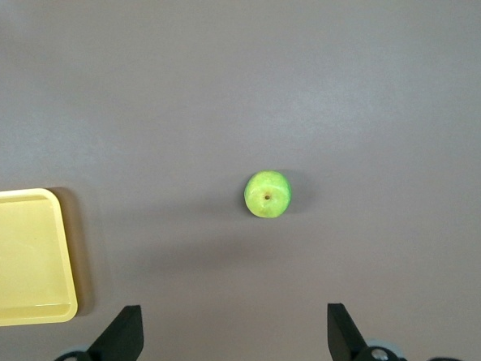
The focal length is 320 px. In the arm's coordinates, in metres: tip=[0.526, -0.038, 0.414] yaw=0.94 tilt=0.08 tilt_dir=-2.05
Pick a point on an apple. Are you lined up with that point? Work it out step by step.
Apple: pixel (268, 193)
Where the gripper would land: (265, 204)
Offset right in the image: about 0.006 m
Offset up in the image: about 0.018 m
Image right, in the arm's axes = (cos(yaw), sin(yaw)) = (cos(0.94), sin(0.94)) = (0.590, 0.808)
Image up, in the arm's axes = (-sin(yaw), cos(yaw)) = (-0.808, 0.590)
Move = offset right * image right + offset up * image up = 0.006 * (0.590, 0.808) + 0.018 * (-0.808, 0.590) = (-0.011, 0.015) m
Target = tip + move = (0.526, -0.038) + (-0.011, 0.015) = (0.515, -0.023) m
Distance to move = sqrt((-0.011)^2 + 0.015^2) = 0.019 m
Lined up (within 0.02 m)? 0.019 < 0.02, so yes
